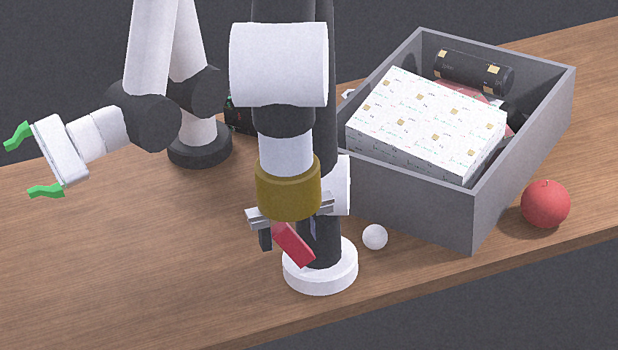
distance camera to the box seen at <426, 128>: 1.84 m
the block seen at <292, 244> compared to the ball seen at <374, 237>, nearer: the block
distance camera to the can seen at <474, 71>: 1.98 m
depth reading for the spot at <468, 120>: 1.85 m
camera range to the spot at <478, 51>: 2.06 m
